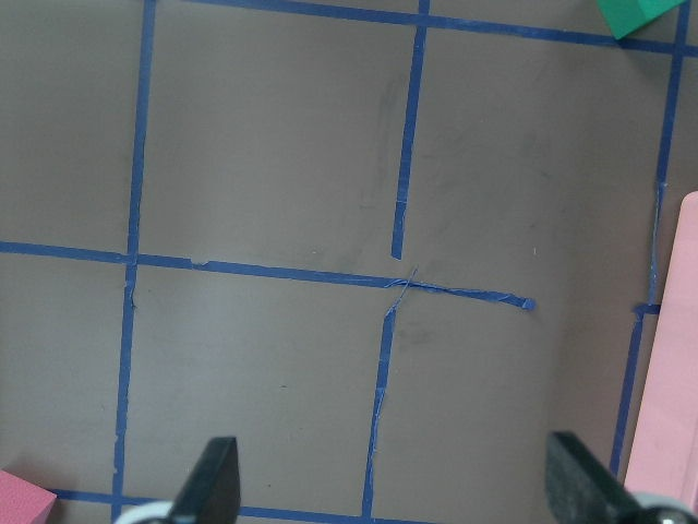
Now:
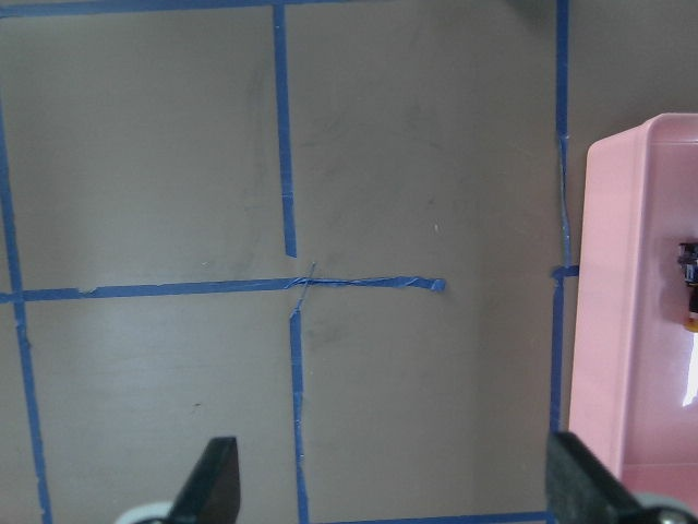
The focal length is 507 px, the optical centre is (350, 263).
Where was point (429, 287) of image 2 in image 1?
[519, 305]
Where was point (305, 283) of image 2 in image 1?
[405, 285]
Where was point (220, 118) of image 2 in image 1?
[352, 121]
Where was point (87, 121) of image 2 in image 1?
[229, 106]
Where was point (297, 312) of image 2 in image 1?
[393, 311]
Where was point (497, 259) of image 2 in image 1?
[586, 287]
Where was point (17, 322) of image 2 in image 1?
[127, 283]
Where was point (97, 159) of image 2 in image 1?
[232, 142]
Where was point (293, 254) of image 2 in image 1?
[398, 257]
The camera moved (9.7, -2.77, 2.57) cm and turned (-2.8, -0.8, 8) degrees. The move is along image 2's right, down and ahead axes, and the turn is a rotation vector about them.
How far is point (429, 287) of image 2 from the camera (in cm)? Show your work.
Same point in image 1: (519, 305)
Lens distortion: small
Corrected for the turn = (519, 305) rotated by (2.8, 0.8, -8) degrees = (529, 256)
Parallax in x = 529 - 429 = 100 px
Pixels from centre = 529 - 350 = 179 px
Depth = (focal length * move right - pixels from centre * move ahead) / parallax = (507 * 9.7 - 179 * 2.57) / 100 = (4917.9 - 460.03) / 100 = 4457.87 / 100 = 44.6 cm
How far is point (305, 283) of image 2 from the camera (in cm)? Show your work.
Same point in image 1: (405, 285)
Lens distortion: small
Corrected for the turn = (405, 285) rotated by (2.8, 0.8, -8) degrees = (413, 252)
Parallax in x = 413 - 305 = 108 px
Pixels from centre = 413 - 350 = 63 px
Depth = (focal length * move right - pixels from centre * move ahead) / parallax = (507 * 9.7 - 63 * 2.57) / 108 = (4917.9 - 161.91) / 108 = 4755.99 / 108 = 44.0 cm
